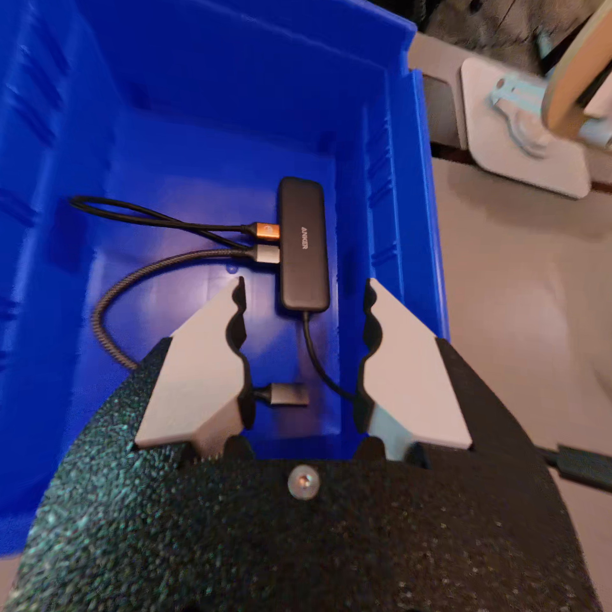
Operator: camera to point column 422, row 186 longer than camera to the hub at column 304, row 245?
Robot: No
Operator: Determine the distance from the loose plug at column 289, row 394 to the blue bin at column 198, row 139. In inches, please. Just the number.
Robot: 8.8
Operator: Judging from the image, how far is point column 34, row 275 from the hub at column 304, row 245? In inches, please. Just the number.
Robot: 6.3
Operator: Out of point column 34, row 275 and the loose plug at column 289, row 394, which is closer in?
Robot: point column 34, row 275
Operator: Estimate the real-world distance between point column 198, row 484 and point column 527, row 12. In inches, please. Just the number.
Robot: 126.8
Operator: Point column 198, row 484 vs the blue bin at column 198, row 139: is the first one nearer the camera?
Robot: Yes
